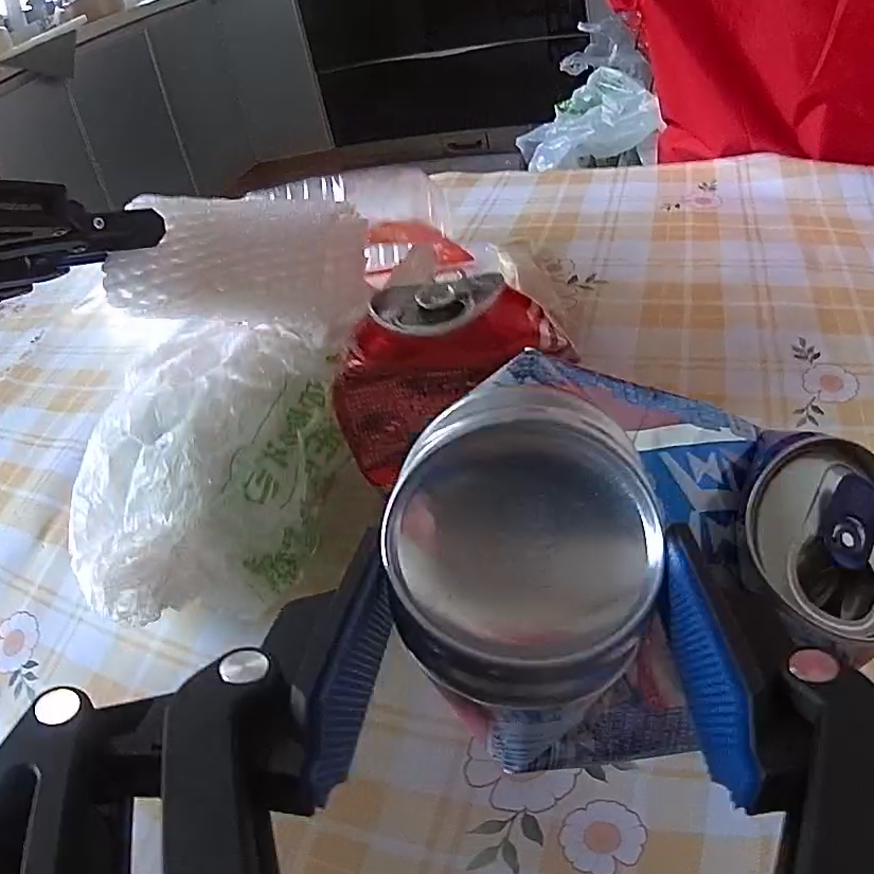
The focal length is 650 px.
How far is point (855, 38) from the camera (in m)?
0.403
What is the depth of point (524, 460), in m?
0.114
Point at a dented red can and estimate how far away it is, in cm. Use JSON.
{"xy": [438, 361], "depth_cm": 23.3}
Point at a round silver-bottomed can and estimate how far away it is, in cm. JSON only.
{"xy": [522, 541], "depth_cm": 11.0}
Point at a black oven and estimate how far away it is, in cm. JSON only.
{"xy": [443, 33], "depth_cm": 176.3}
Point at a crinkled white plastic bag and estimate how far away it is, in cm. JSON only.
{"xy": [199, 488], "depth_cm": 22.0}
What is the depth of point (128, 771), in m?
0.062
